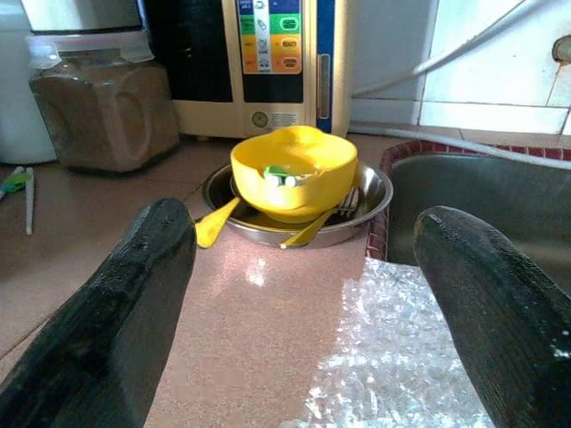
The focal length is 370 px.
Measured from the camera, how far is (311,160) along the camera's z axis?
1.190 feet

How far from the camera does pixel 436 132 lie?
527 mm

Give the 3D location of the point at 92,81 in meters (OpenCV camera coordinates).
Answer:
(-0.192, -0.129, 0.350)

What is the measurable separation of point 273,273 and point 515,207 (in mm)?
392

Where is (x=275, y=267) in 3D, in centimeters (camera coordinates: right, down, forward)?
(-1.0, 4.0, 26.4)

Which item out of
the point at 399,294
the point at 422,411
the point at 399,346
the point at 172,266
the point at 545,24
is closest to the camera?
the point at 172,266

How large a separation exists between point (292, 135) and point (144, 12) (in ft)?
0.756

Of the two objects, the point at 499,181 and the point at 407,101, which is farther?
the point at 407,101

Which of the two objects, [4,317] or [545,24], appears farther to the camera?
[545,24]

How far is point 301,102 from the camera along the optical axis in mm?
417

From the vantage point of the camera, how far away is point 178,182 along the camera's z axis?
394 mm

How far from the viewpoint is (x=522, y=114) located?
0.511m

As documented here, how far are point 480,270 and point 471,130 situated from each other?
52.9cm

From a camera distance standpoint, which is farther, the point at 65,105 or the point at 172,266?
the point at 65,105

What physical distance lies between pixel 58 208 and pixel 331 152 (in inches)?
10.73

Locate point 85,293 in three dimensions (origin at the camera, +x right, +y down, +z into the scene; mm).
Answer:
(-36, 14, 63)

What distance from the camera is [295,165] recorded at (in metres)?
0.360

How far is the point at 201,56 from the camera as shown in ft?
1.366

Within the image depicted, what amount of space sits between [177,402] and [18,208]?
0.966ft

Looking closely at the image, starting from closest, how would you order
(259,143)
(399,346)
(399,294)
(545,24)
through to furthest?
(399,346) < (399,294) < (259,143) < (545,24)

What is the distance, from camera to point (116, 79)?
1.177ft

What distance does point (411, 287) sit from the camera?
19.5 centimetres

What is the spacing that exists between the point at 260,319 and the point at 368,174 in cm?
18.4
